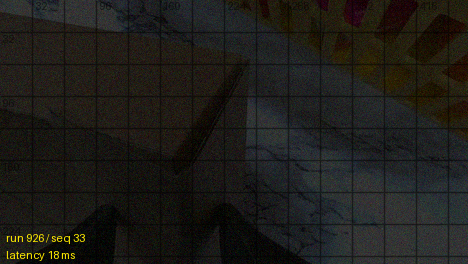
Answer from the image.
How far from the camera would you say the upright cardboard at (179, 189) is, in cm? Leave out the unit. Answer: 10.8
